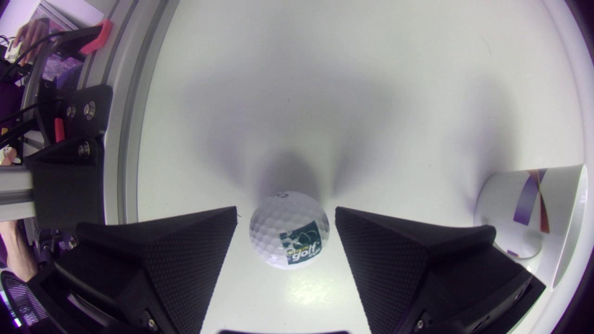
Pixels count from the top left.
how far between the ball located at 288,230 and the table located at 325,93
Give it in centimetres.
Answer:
I get 8.8 cm.
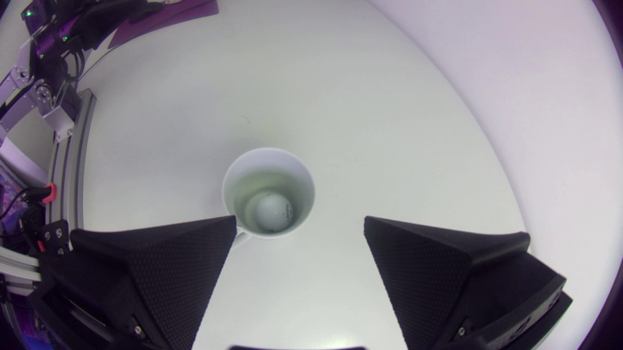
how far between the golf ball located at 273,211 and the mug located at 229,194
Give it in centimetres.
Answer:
I get 8.0 cm.
